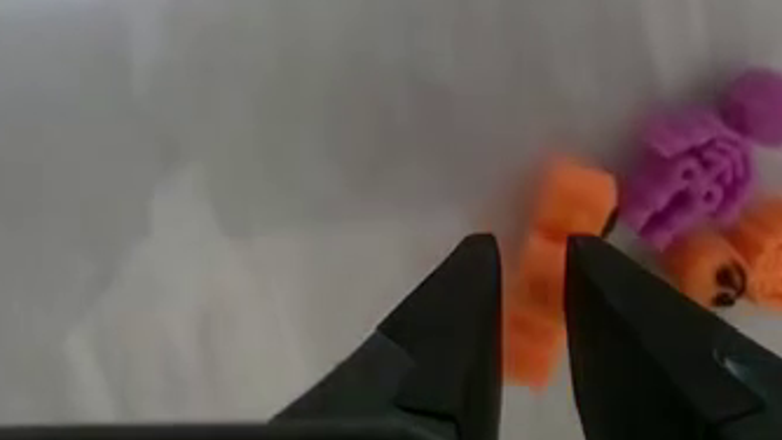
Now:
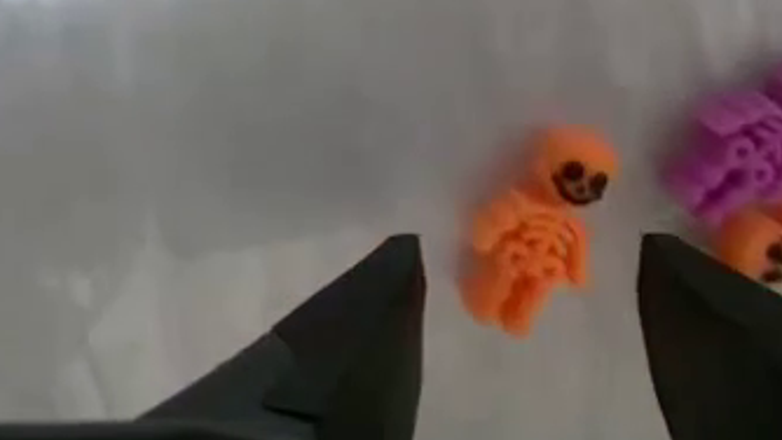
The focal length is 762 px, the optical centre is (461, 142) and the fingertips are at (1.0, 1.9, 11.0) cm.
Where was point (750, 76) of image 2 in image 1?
[703, 93]
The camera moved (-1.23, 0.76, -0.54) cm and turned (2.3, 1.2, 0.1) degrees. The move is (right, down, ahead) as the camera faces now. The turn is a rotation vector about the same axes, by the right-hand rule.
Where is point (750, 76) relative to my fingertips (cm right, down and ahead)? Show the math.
Match in image 1: (703, 93)
Lens distortion: small
Without the rotation = (703, 93) rotated by (-2.3, -1.2, -0.1) degrees = (685, 123)
Disparity in x = 685 - 750 = -65 px
Pixels from centre = 685 - 461 = 224 px
Depth = (focal length · move right - pixels from centre · move ahead) / disparity = (762 · (-1.23) - 224 · (-0.54)) / (-65) = (-937.26 - (-120.96)) / (-65) = -816.3 / (-65) = 12.6 cm
Right of the camera = (x - centre x) · depth / focal length = (750 - 461) · 12.6 / 762 = 4.8 cm
Down from the camera = (y - centre y) · depth / focal length = (76 - 142) · 12.6 / 762 = -1.1 cm
From the fingertips = (right, down, depth) - fingertips = (4.8, -1.1, 12.6) - (1.0, 1.9, 11.0) = (3.8, -3.0, 1.6) cm
Would closing now pinch that exact spot? no
